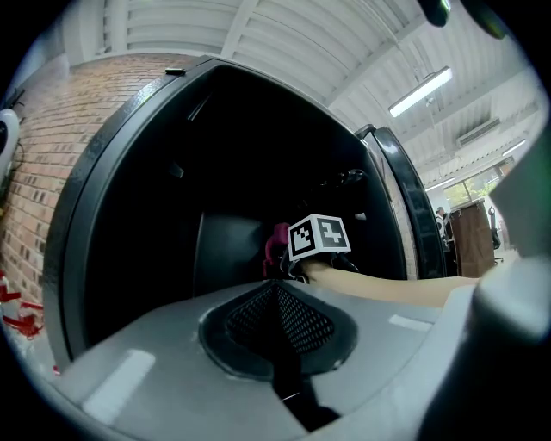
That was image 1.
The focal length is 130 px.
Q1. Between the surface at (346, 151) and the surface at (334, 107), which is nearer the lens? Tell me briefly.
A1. Going with the surface at (346, 151).

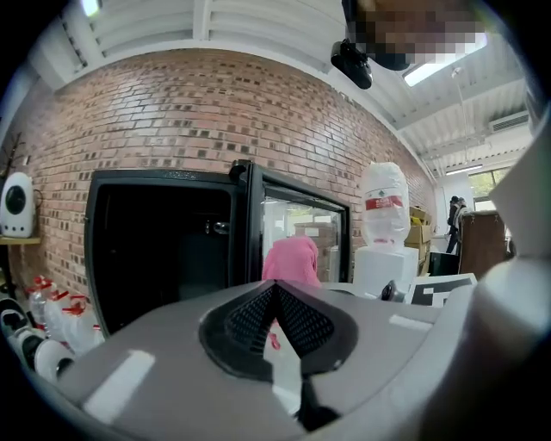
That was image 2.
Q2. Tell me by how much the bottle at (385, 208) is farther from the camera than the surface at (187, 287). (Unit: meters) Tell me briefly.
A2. 0.094 m behind.

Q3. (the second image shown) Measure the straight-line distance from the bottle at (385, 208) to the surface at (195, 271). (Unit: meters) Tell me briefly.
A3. Roughly 0.906 m.

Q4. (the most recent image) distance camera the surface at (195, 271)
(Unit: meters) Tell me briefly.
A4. Close to 0.451 m.

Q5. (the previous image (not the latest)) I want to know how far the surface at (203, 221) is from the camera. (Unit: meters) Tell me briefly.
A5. Estimated at 0.321 m.

